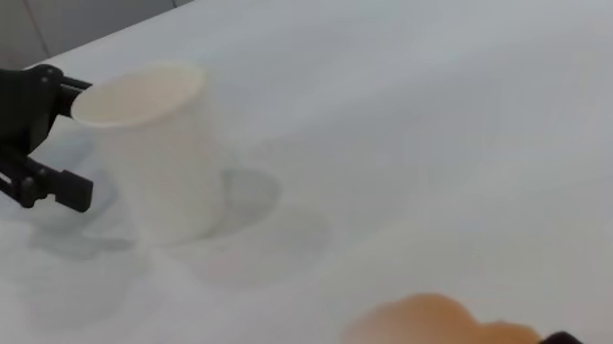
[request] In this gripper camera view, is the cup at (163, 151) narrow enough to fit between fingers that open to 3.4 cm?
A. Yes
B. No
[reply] B
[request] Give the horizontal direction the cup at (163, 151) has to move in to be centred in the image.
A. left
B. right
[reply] B
